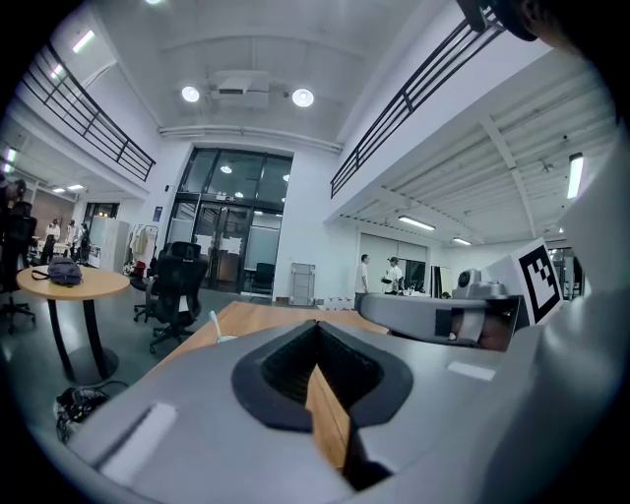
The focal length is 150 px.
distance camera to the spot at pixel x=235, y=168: 410.2 centimetres
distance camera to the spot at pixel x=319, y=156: 432.1 centimetres
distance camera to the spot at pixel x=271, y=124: 363.2 centimetres
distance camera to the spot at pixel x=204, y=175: 385.8 centimetres
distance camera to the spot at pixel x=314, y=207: 419.9 centimetres
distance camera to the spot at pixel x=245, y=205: 400.4 centimetres
